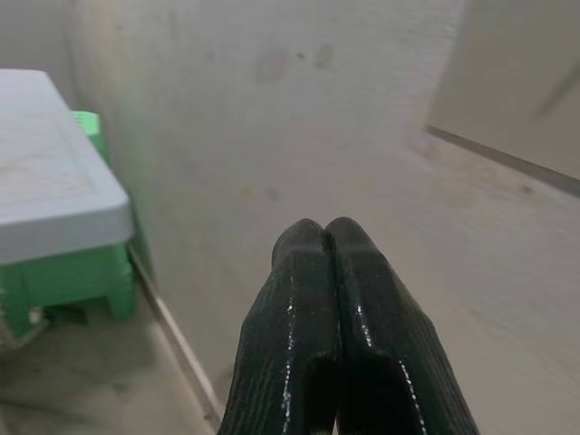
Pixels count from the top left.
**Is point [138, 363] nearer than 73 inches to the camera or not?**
yes

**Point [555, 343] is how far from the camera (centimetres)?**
About 24.8 centimetres from the camera.

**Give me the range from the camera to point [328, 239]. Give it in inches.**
3.4 inches.

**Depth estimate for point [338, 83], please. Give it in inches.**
About 14.7 inches.

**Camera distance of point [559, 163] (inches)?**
Maybe 8.9 inches.

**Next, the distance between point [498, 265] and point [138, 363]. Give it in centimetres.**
It's about 91.9 centimetres.

